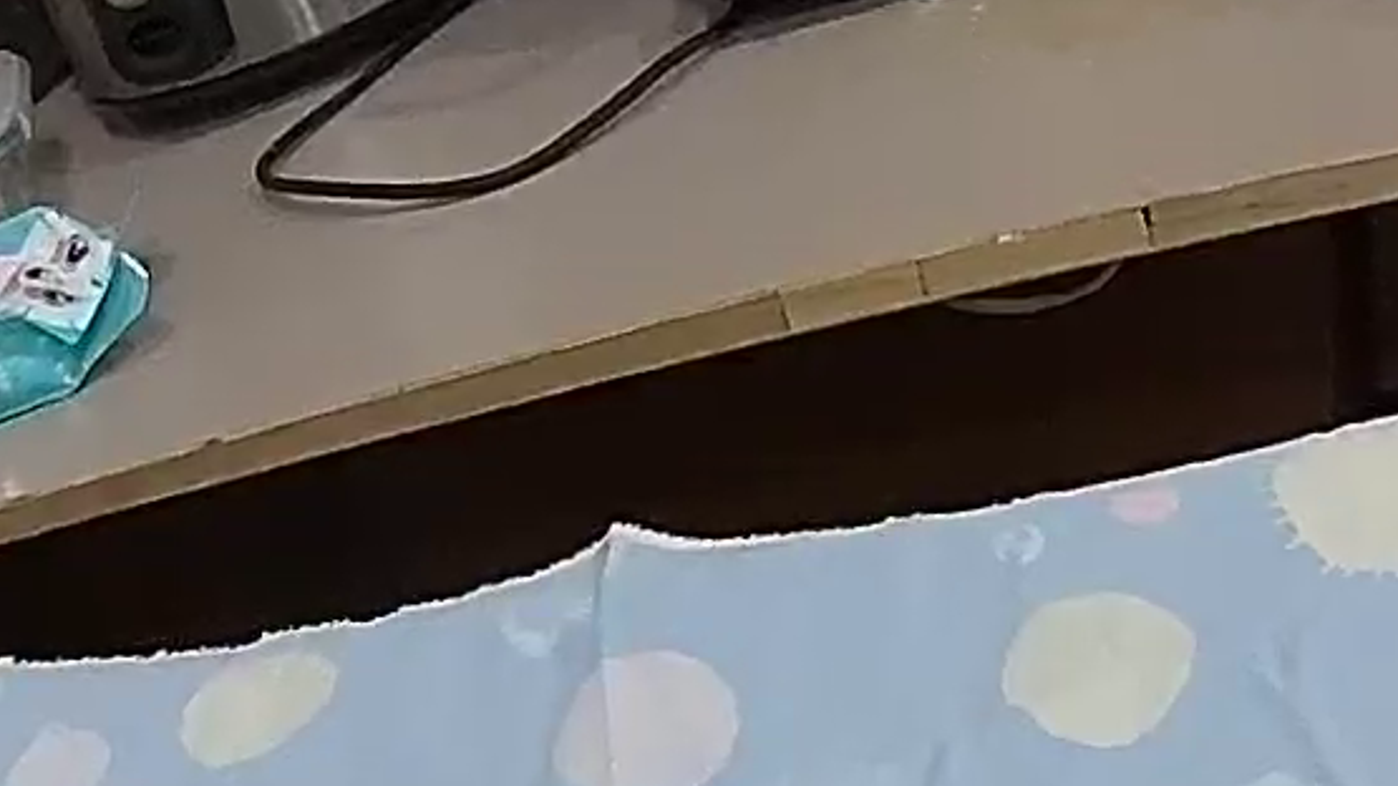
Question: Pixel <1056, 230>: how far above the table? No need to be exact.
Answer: Approximately 21 millimeters.

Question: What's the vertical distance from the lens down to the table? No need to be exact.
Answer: Approximately 259 millimeters.

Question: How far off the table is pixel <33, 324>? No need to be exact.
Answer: Approximately 44 millimeters.

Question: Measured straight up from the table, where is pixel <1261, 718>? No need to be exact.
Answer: Approximately 0 millimeters.

